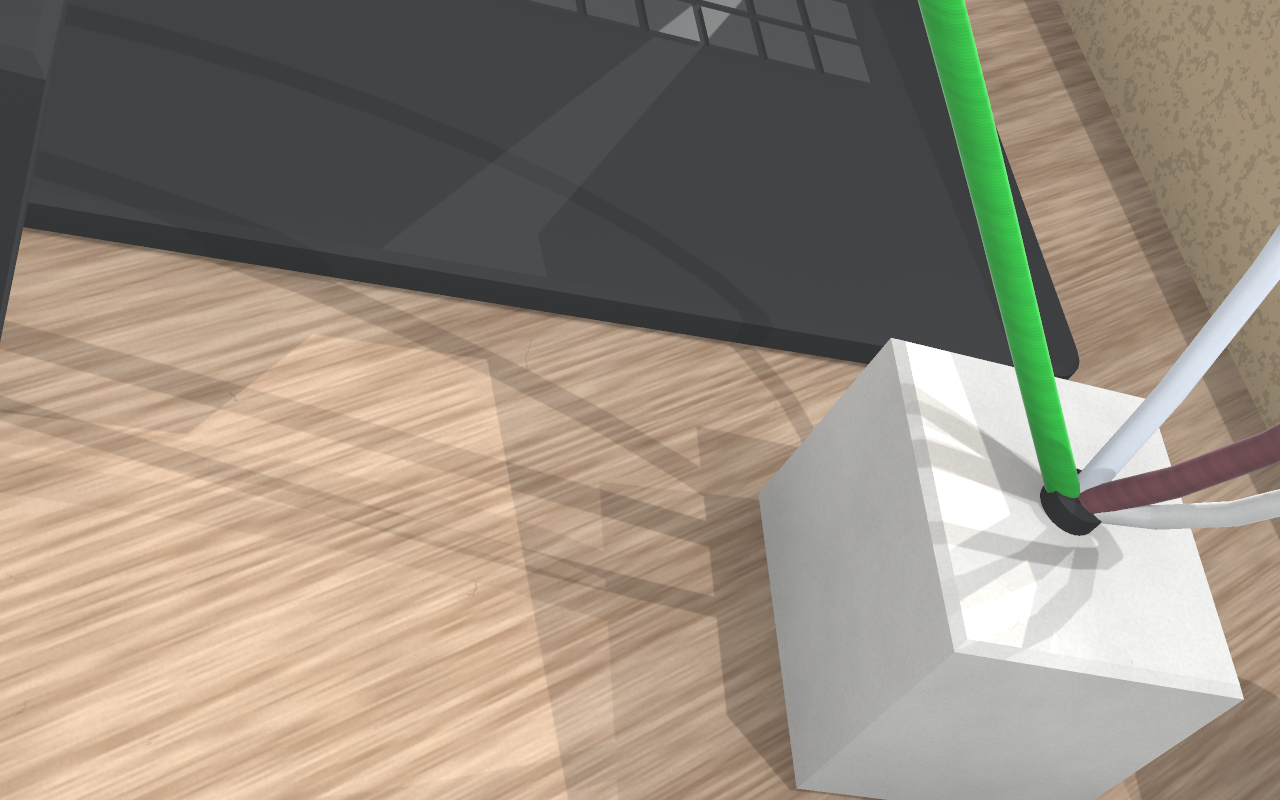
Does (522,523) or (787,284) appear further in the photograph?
(787,284)

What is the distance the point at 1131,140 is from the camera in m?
0.556

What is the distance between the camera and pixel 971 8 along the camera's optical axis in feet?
1.863

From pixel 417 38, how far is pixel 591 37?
53 millimetres

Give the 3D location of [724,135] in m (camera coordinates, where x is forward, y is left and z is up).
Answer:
(0.451, -0.023, 0.072)

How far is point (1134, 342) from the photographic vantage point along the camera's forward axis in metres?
0.493

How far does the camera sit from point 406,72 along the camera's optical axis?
1.355 feet

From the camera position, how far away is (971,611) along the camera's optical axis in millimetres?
307

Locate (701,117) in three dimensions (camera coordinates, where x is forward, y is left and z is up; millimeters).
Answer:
(451, -17, 77)

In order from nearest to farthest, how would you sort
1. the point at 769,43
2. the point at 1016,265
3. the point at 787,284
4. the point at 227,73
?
the point at 1016,265 → the point at 227,73 → the point at 787,284 → the point at 769,43

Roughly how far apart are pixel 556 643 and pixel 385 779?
0.164 feet

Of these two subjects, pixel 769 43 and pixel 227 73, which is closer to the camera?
pixel 227 73

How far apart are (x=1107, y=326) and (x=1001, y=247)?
0.702 ft

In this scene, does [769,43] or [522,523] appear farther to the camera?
[769,43]

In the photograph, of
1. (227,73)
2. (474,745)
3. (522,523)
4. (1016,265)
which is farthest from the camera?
(227,73)

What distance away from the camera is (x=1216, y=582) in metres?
0.444

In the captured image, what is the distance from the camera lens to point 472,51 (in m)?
0.428

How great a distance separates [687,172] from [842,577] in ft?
0.443

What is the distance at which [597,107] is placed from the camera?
435 mm

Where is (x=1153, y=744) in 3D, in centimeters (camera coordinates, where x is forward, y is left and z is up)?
(34.1, -10.6, -7.1)

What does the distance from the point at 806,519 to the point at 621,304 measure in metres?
0.073

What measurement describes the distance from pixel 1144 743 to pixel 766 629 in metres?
0.084

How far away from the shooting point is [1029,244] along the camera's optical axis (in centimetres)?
47.9
